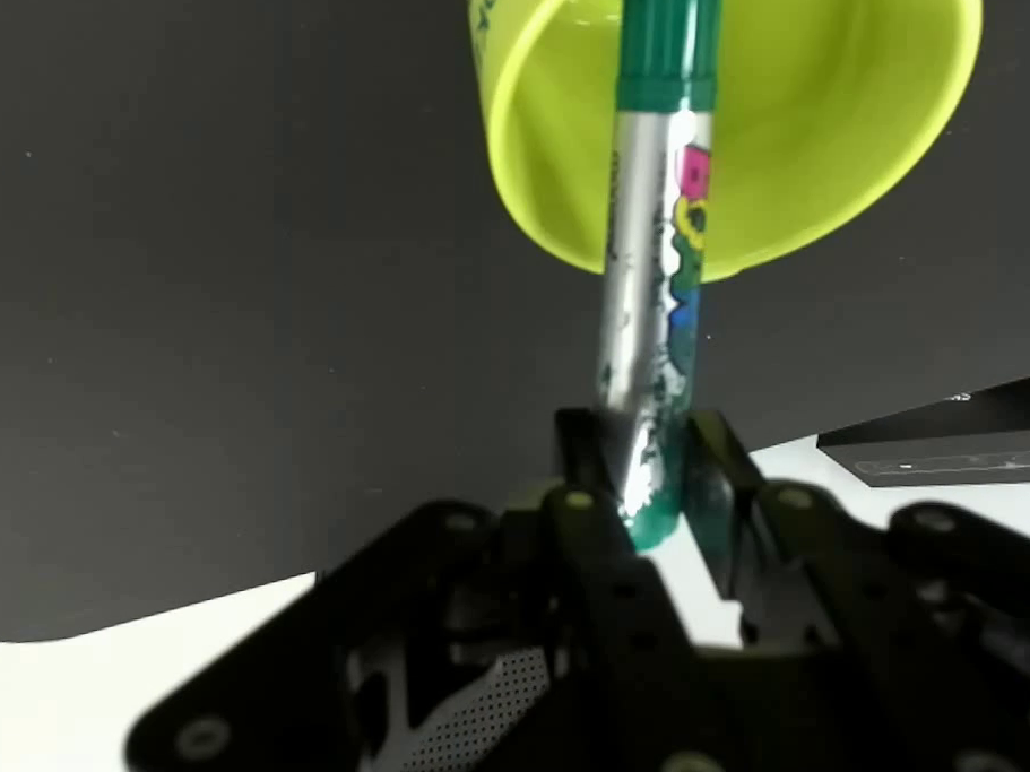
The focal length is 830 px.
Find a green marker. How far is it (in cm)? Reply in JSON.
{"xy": [643, 453], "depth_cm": 15.9}
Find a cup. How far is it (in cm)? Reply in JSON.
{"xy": [849, 29], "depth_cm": 17.3}
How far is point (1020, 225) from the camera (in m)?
0.334
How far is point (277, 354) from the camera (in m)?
0.354
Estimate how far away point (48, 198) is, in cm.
27.1
